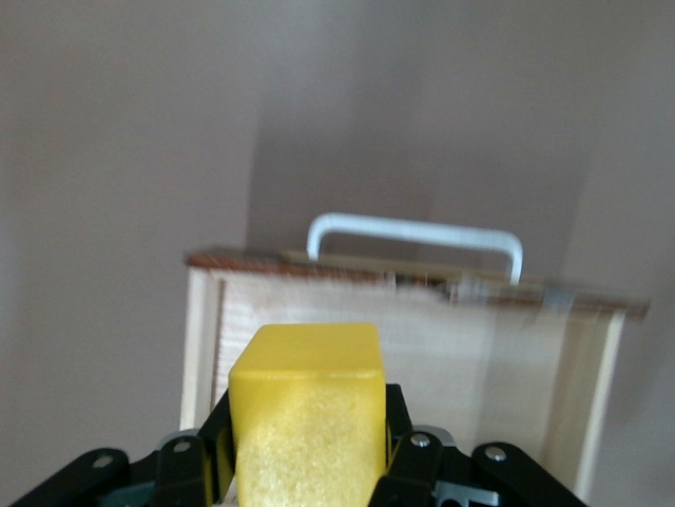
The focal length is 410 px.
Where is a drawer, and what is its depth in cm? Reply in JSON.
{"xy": [444, 338], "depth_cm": 35.7}
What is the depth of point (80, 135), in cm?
40.0
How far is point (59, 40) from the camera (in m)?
0.380
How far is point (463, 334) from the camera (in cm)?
35.8
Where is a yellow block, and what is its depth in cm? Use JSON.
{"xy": [307, 416], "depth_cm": 12.9}
